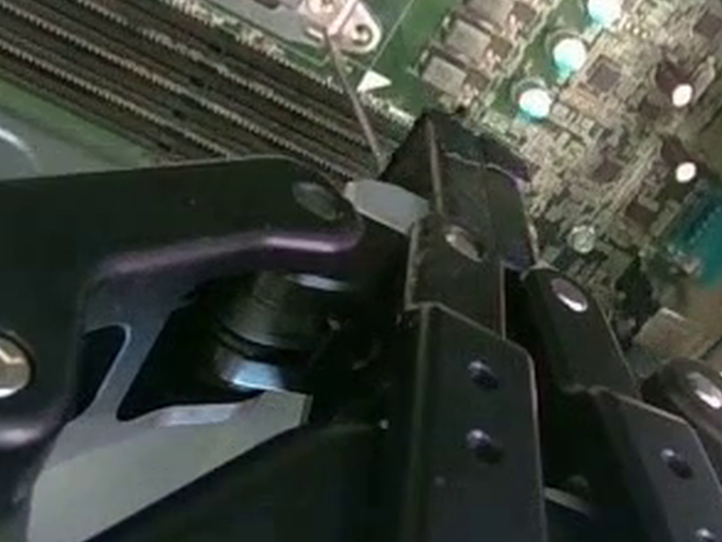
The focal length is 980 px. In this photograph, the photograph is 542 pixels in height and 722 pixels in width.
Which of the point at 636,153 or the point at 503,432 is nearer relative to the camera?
the point at 503,432

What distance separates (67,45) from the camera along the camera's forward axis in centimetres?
23.7

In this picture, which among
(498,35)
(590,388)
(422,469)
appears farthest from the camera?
(498,35)

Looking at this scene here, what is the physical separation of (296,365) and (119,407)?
21 mm

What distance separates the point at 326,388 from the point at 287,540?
3.9 cm

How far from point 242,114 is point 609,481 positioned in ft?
0.575

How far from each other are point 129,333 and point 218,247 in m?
0.012

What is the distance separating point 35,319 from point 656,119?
0.204m

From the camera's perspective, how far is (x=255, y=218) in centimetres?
10.2

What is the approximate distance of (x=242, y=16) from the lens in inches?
9.21

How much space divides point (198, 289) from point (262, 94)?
0.491ft

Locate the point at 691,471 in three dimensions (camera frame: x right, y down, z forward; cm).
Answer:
(3.1, 1.9, 9.2)

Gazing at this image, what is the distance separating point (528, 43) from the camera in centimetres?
23.7

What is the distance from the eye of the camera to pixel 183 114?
9.75 inches

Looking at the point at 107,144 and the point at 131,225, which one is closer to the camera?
the point at 131,225

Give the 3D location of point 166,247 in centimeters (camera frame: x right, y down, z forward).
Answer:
(-1.8, -0.2, 9.2)

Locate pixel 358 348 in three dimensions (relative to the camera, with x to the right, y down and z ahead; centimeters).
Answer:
(0.0, 0.9, 11.2)

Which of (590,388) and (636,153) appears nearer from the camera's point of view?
(590,388)

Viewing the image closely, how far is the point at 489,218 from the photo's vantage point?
0.134 m

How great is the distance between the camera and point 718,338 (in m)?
0.252

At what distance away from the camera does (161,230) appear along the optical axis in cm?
9.3

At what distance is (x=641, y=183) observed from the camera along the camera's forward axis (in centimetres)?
25.9

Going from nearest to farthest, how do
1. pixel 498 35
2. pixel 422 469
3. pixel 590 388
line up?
pixel 422 469, pixel 590 388, pixel 498 35
